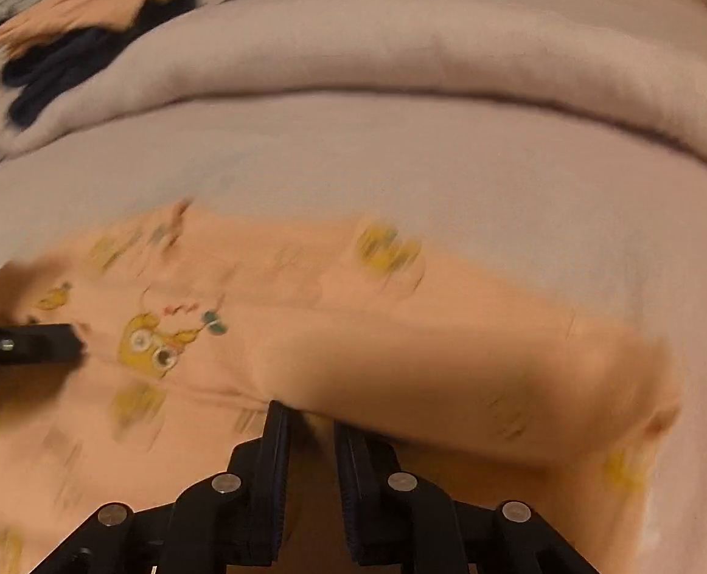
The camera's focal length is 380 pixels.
The spot at x=403, y=532 is at a depth of three inches.
The spot at x=247, y=528 is at a depth of three inches.
The spot at x=529, y=92 is at a depth of nine inches.
The spot at x=39, y=197 is at a depth of ten inches.
The spot at x=94, y=362 is at a depth of six inches.
The spot at x=358, y=79 is at a depth of ten inches.
